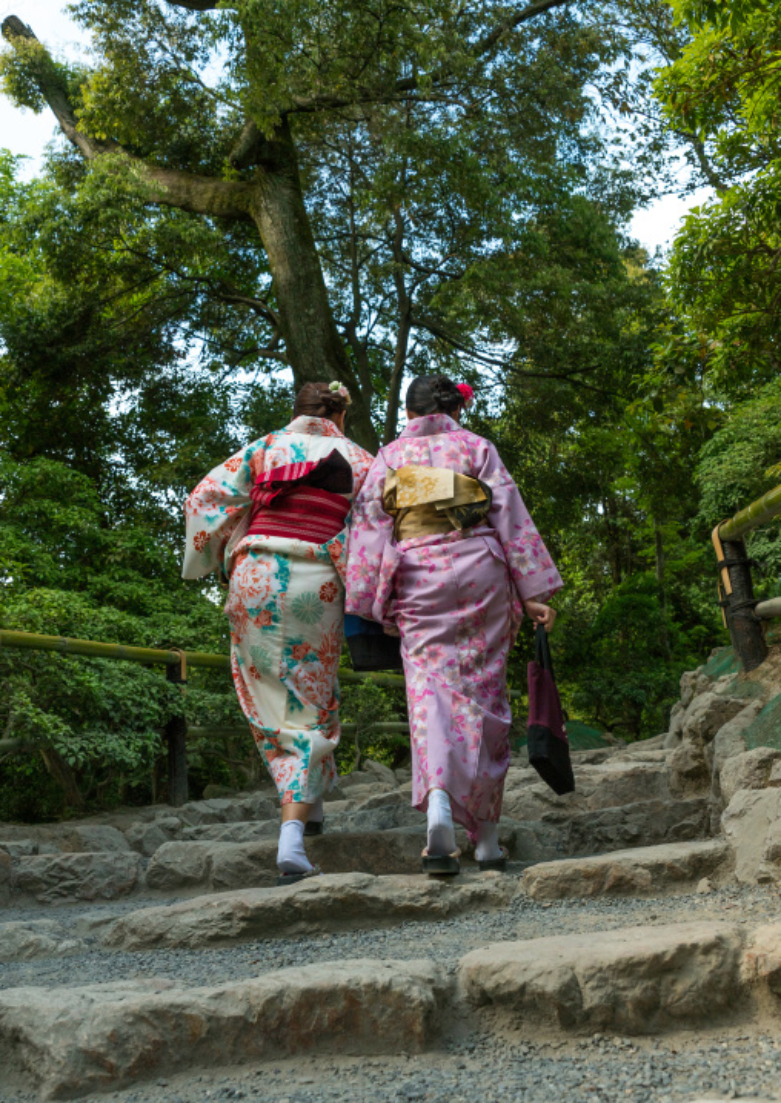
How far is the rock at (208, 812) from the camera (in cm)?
468.0
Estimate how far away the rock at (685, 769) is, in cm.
379.2
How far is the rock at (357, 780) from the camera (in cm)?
630.9
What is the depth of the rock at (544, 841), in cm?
332.2
